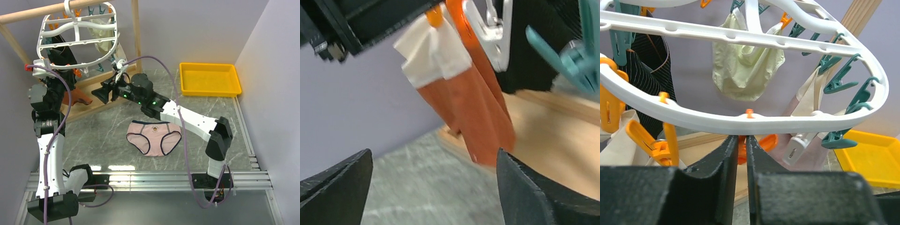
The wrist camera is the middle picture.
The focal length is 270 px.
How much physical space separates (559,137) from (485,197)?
203mm

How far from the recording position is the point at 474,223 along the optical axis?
0.487 meters

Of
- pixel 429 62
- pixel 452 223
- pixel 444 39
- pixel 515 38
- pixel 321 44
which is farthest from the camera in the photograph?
pixel 452 223

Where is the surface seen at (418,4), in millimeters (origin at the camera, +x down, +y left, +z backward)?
(-77, 23, -194)

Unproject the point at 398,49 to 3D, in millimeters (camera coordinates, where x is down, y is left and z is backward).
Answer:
(-85, 70, -362)

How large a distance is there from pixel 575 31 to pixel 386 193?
1.581ft

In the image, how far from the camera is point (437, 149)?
2.066 feet

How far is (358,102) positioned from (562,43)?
0.408m

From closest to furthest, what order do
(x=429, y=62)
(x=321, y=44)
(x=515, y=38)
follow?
(x=321, y=44) < (x=429, y=62) < (x=515, y=38)

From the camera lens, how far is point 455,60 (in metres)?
0.301

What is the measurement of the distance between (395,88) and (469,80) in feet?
1.004

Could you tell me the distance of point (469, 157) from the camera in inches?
21.54

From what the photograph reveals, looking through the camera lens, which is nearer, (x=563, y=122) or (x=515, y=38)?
(x=515, y=38)

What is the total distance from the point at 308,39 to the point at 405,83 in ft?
1.378

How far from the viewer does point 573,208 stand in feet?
0.231

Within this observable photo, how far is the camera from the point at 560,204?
0.074 meters

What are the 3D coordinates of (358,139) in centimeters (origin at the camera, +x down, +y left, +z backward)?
(6.4, 21.8, -62.5)

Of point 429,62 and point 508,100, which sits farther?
point 508,100

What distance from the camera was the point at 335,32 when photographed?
17.7cm

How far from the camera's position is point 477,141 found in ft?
1.085

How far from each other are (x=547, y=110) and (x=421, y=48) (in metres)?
0.402

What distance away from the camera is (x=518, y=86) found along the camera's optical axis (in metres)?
0.487

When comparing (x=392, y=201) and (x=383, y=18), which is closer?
(x=383, y=18)
